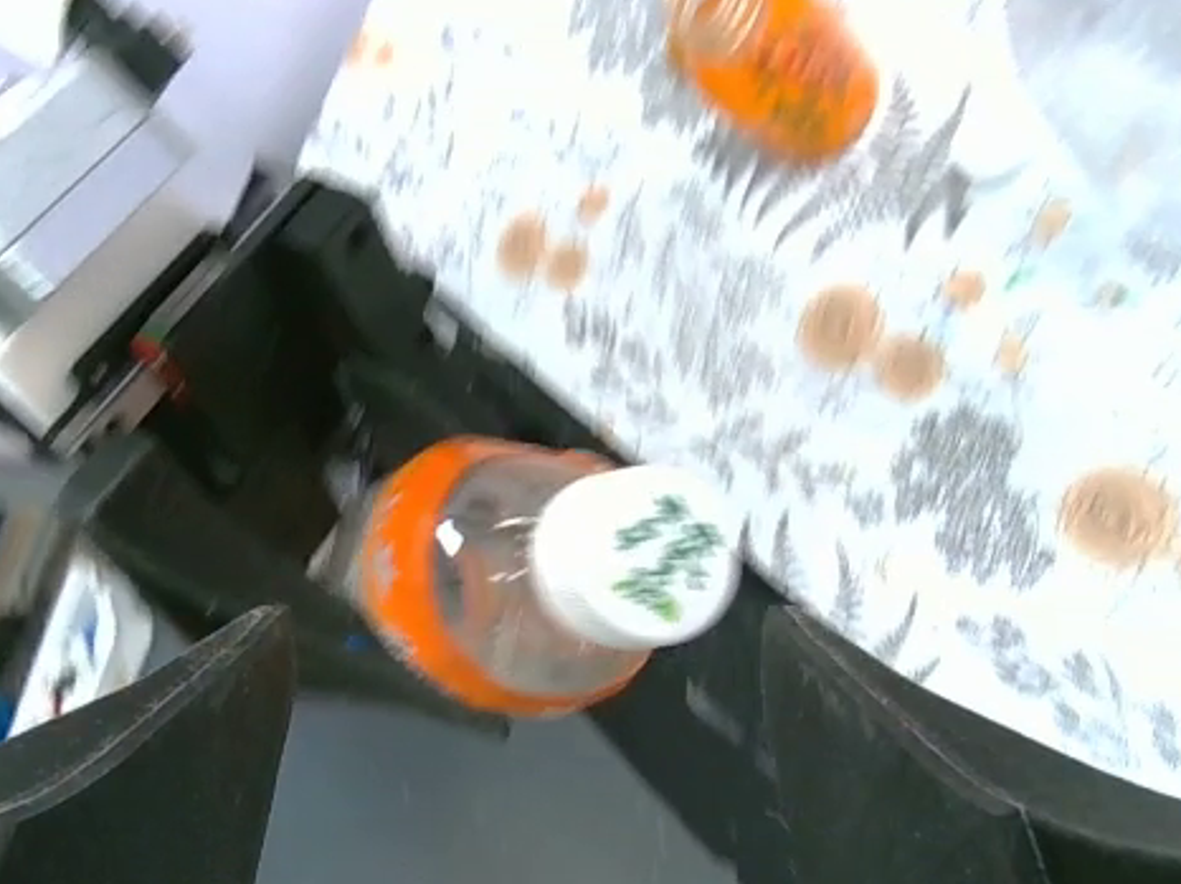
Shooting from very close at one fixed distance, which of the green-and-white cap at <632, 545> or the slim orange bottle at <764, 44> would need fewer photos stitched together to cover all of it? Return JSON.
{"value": "the green-and-white cap"}
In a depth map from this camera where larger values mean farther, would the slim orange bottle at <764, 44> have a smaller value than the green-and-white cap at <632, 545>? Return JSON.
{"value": "no"}
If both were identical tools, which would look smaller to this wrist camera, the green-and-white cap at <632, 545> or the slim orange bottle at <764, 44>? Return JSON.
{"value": "the slim orange bottle"}
